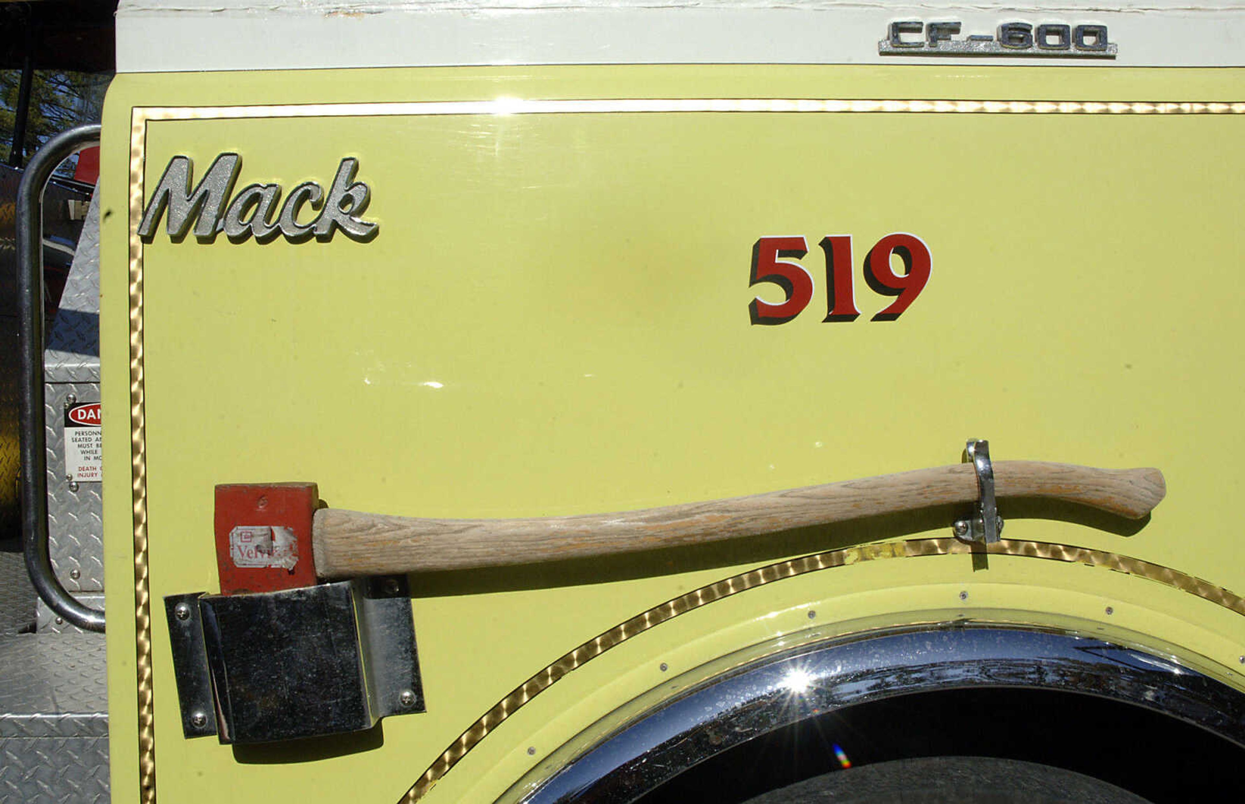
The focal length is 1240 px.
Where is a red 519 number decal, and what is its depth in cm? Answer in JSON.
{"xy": [838, 276], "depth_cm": 119.7}
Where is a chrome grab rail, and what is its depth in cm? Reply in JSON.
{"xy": [36, 372], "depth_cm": 125.3}
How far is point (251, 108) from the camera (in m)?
1.179
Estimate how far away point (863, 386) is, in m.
1.206
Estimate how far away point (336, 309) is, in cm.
117.3
